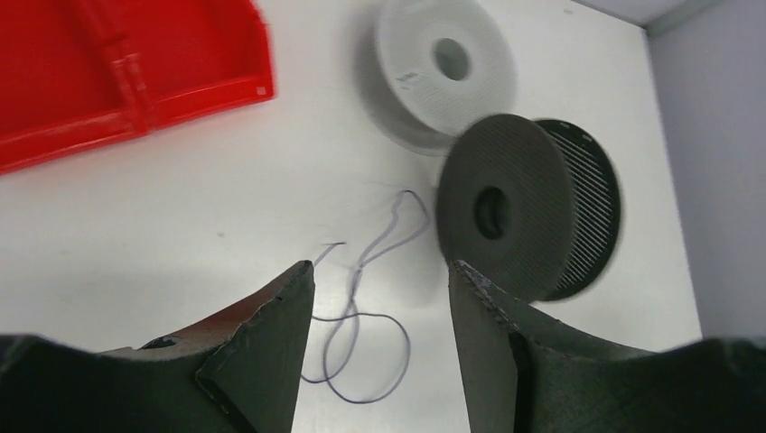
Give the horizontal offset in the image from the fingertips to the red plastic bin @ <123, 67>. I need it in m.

Should be 0.205 m to the left.

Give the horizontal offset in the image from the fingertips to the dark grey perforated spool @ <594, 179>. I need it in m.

Should be 0.184 m to the right.

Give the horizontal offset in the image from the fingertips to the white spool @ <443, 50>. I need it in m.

Should be 0.066 m to the right.

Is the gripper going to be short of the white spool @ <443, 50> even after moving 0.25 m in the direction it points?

yep

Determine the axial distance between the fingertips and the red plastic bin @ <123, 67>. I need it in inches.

Looks like 7.9 in.

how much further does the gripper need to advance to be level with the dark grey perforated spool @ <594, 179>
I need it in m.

It's 0.169 m.

